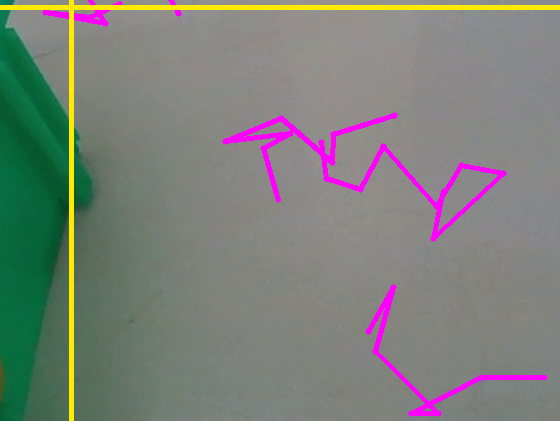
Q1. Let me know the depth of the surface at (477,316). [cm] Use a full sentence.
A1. The surface at (477,316) sits 17.2 cm from the camera.

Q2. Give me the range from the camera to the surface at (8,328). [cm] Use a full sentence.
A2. Measured from the camera, the surface at (8,328) is 16.6 cm away.

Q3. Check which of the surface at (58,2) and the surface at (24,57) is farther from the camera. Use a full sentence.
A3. Looking at the surface at (58,2) and the surface at (24,57), the one further back is the surface at (58,2).

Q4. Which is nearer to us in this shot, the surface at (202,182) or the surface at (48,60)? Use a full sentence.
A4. Between the surface at (202,182) and the surface at (48,60), the one that comes first in depth is the surface at (202,182).

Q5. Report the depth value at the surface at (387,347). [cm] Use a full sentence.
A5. The range from the camera to the surface at (387,347) is 17.0 cm.

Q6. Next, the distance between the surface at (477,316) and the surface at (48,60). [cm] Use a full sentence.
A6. The actual distance between the surface at (477,316) and the surface at (48,60) is close to 21.9 cm.

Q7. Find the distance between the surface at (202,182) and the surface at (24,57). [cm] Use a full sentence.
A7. Going straight from the surface at (202,182) to the surface at (24,57) covers 7.5 cm.

